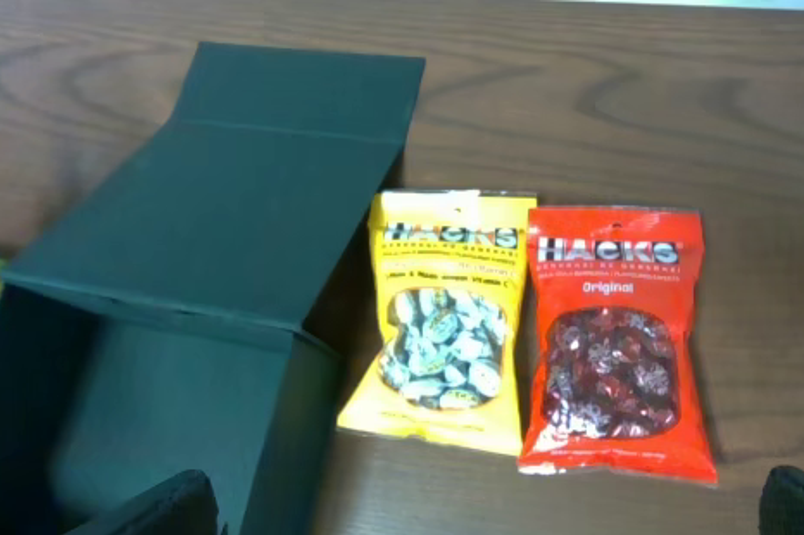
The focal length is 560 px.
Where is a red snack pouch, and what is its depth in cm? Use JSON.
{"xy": [616, 258], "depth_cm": 35.1}
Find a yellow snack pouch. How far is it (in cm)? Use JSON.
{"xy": [437, 396], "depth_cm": 34.0}
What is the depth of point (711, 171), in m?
0.386
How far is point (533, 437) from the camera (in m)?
0.330
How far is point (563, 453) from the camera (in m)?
0.325
